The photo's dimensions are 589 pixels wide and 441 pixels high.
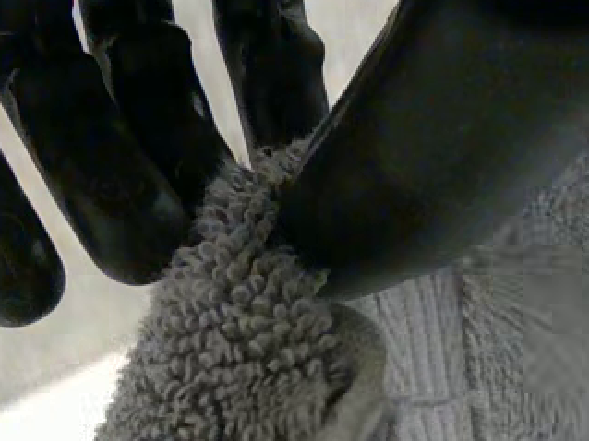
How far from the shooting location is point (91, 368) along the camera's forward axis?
2.204ft

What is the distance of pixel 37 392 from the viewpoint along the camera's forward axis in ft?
2.119

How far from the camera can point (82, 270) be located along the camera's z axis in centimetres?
67.2

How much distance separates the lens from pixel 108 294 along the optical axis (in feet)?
2.251

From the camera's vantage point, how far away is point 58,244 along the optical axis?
65.7cm

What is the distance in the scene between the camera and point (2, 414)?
0.623m

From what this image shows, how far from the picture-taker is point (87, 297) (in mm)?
676
